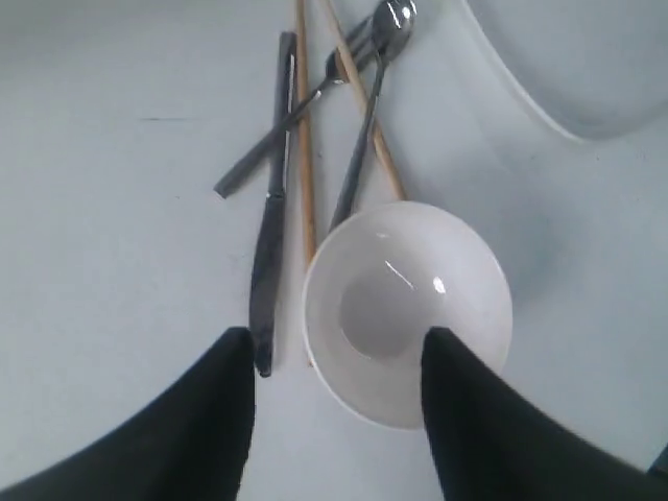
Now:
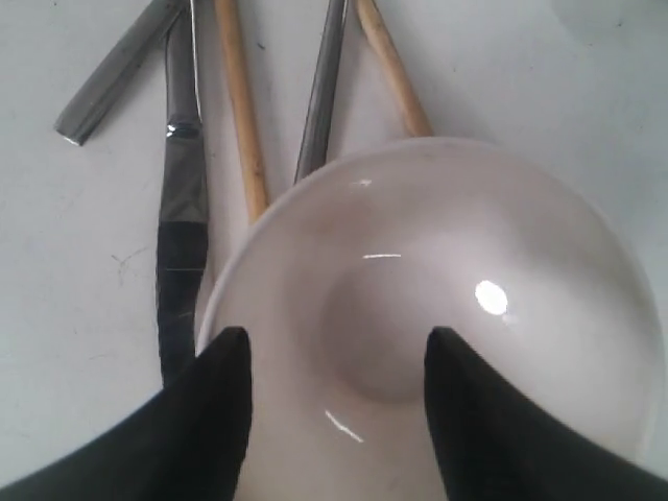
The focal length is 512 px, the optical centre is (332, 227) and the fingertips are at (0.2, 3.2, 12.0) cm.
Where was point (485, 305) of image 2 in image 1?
[437, 288]
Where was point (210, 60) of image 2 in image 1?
[293, 161]
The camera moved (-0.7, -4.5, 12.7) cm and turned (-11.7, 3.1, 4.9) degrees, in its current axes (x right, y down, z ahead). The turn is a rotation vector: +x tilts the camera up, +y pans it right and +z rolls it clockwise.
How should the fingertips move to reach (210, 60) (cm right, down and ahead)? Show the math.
In image 1: (293, 161)
Lens distortion: small
With the camera's turn undone = (293, 161) rotated by (11.7, -3.1, -4.9) degrees = (252, 55)
Disparity in x = 252 - 210 = 42 px
Pixels from centre = 252 - 332 = -80 px
Depth = (focal length * move right - pixels from centre * move ahead) / disparity = (512 * (-0.7) - (-80) * 12.7) / 42 = (-358.4 - (-1016)) / 42 = 657.6 / 42 = 15.7 cm
Right of the camera = (x - centre x) * depth / focal length = (210 - 332) * 15.7 / 512 = -3.7 cm
Down from the camera = (y - centre y) * depth / focal length = (60 - 227) * 15.7 / 512 = -5.1 cm
From the fingertips = (right, down, depth) - fingertips = (-3.7, -5.1, 15.7) - (0.2, 3.2, 12.0) = (-3.9, -8.3, 3.7) cm
Would the fingertips close on that exact spot? no
